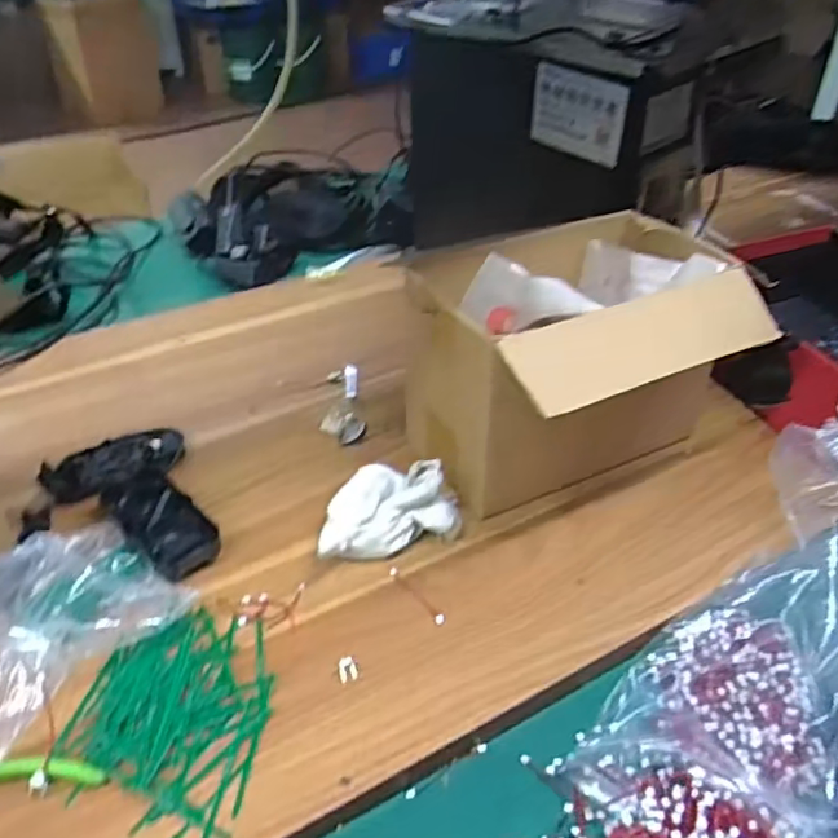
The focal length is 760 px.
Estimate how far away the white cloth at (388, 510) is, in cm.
57.5
